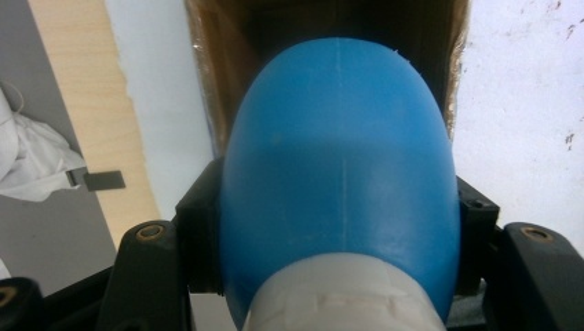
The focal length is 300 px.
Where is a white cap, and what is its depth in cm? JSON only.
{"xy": [342, 291], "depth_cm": 5.3}
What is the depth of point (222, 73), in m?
0.132
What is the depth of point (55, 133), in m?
1.024
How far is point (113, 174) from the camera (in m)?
0.336
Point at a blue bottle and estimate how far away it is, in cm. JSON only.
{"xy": [339, 182], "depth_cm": 6.6}
